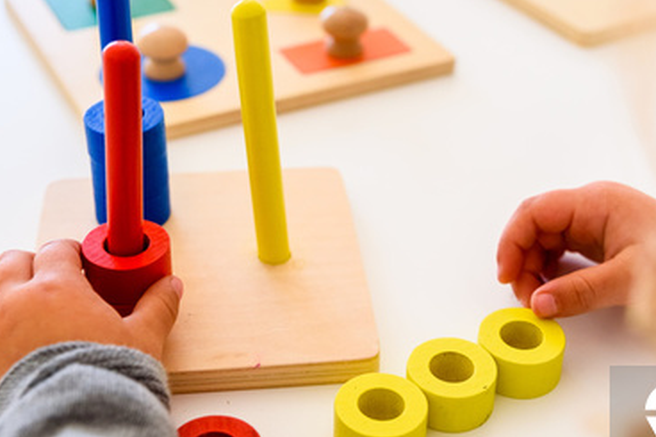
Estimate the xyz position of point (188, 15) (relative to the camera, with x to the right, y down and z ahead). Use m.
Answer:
(-0.13, -0.19, 0.99)

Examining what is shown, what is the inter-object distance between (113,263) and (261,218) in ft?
0.34

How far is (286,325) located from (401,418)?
10 cm

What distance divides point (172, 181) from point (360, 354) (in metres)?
0.22

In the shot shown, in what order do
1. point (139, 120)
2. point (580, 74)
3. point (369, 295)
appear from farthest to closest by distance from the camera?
point (580, 74) → point (369, 295) → point (139, 120)

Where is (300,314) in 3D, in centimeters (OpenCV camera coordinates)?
(-2, 6, 65)

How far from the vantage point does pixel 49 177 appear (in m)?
0.79

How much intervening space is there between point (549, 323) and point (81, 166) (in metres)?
0.36

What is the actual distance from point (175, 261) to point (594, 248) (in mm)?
260

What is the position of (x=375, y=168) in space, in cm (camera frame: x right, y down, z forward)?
(3, -4, 81)

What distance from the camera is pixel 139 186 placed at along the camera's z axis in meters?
0.59

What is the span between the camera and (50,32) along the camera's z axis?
0.95 meters

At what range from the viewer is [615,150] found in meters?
0.84

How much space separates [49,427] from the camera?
0.51m

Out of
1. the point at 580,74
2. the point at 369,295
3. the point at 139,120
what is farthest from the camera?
the point at 580,74

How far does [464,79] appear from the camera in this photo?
3.05ft

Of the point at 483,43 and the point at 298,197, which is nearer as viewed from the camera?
the point at 298,197

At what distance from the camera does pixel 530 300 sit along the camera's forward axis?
0.66 metres

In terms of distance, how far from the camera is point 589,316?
2.17 feet

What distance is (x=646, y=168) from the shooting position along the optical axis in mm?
812

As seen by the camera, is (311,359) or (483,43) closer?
(311,359)

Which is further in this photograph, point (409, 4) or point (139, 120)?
point (409, 4)

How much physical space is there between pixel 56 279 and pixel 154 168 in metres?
0.13
